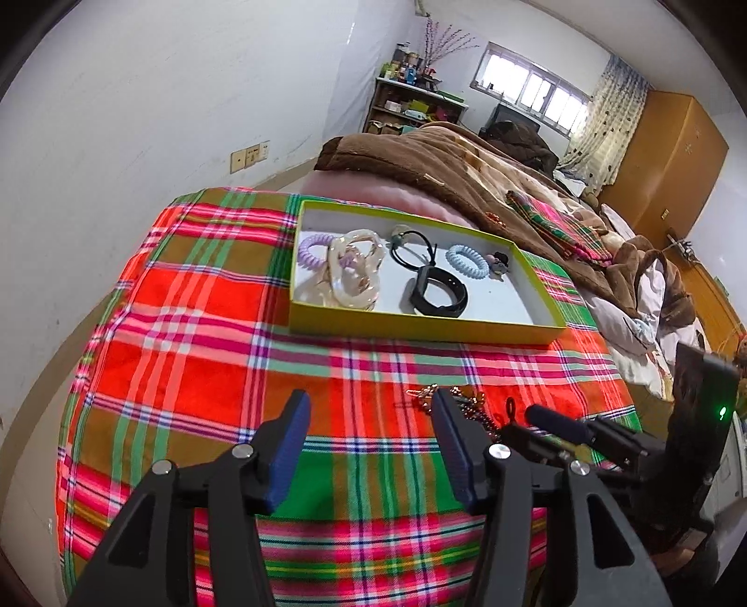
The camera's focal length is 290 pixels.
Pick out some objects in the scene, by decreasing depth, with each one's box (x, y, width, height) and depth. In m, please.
- brown blanket: [315, 122, 324, 196]; 0.603 m
- light blue hair tie: [445, 245, 44, 34]; 0.335 m
- yellow-green shallow box: [289, 199, 277, 146]; 0.302 m
- black fitness band: [390, 230, 78, 88]; 0.278 m
- purple coil hair tie: [297, 233, 58, 37]; 0.255 m

